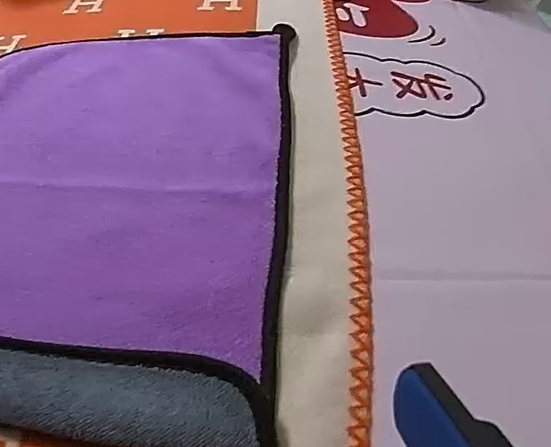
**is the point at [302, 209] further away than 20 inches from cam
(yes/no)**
no

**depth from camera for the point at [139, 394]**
roughly 8.4 inches

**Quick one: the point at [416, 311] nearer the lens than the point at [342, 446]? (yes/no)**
no

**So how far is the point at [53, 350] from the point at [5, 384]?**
roughly 1.2 inches

